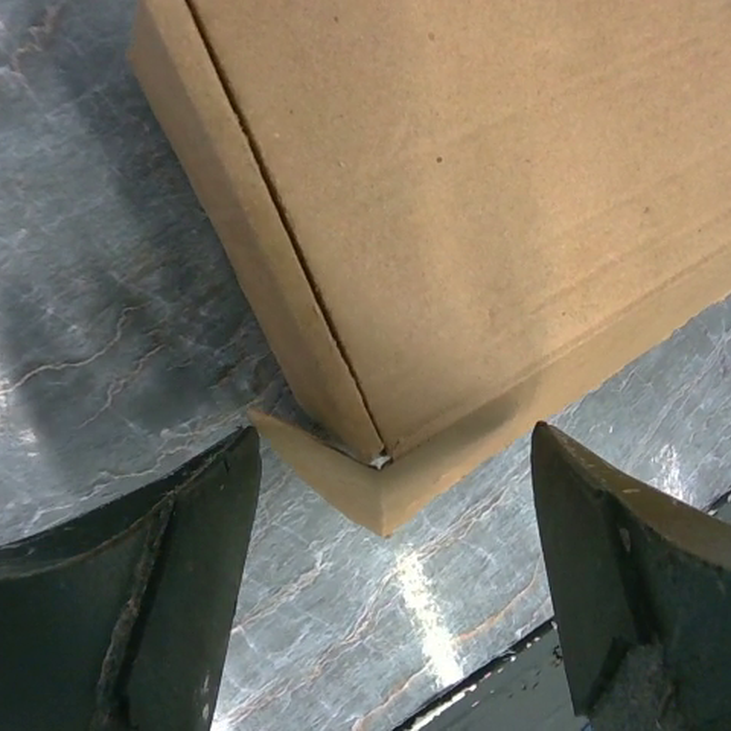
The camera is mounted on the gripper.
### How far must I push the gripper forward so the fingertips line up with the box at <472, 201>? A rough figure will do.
The box at <472, 201> is 2 cm ahead.

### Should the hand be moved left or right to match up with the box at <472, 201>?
That's right.

